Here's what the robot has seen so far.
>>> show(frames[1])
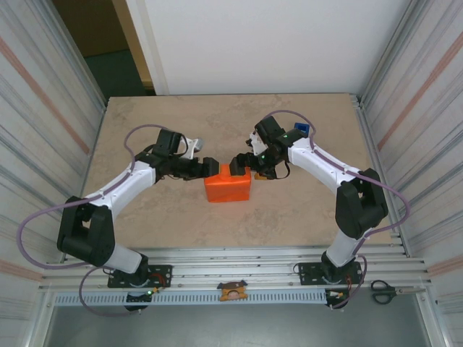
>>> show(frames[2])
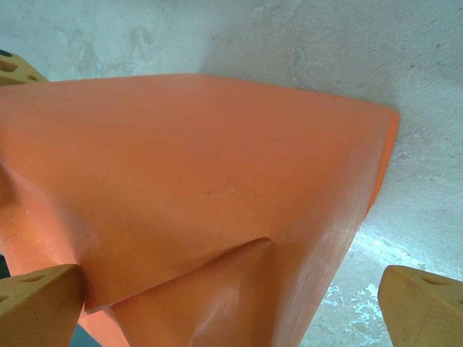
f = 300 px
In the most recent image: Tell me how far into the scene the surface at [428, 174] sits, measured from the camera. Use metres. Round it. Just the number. 0.16
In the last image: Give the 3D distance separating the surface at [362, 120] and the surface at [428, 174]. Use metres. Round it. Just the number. 0.06
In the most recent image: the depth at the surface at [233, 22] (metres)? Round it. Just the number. 0.21
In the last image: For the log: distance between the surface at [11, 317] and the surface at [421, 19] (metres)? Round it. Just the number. 0.20
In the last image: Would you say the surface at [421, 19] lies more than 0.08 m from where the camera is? Yes.
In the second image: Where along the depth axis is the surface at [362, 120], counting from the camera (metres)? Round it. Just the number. 0.14
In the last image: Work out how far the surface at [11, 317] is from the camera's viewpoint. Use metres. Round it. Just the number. 0.07
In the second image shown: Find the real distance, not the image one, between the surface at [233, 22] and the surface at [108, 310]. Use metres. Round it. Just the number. 0.19
